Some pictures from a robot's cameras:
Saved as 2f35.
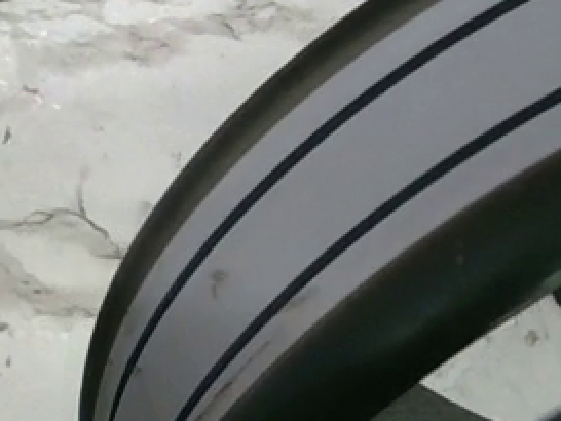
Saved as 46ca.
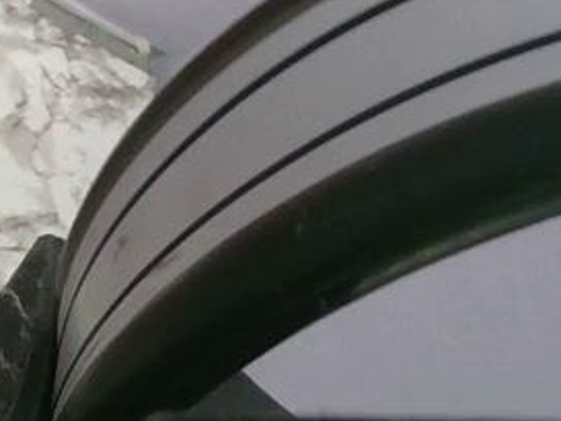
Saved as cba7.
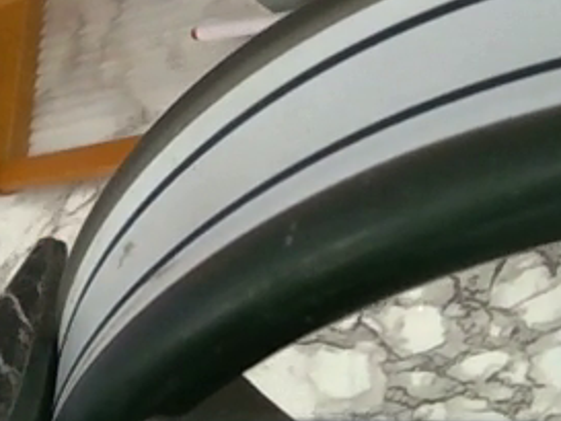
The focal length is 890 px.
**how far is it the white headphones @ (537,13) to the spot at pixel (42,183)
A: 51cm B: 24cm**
A

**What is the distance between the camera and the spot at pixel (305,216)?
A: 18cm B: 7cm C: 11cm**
B

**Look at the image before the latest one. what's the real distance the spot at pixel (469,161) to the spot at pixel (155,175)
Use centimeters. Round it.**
3cm

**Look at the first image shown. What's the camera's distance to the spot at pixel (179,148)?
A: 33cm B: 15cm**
A

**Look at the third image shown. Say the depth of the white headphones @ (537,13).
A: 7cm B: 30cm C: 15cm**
A

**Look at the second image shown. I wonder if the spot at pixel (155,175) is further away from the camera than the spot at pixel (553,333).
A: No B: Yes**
A

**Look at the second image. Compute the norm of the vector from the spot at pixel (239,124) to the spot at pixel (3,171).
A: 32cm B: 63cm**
B

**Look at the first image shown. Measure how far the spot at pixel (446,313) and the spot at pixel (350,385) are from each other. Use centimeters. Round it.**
1cm

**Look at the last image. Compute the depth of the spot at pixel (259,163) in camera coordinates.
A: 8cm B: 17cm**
A

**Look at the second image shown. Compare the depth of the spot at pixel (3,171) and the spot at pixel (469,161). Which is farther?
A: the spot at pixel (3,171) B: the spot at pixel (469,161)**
A

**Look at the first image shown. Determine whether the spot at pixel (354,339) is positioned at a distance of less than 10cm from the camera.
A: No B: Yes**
B

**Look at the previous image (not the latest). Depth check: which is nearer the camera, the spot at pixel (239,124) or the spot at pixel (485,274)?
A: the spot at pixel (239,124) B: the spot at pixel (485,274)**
A

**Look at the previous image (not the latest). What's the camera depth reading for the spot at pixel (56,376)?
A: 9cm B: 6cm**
A

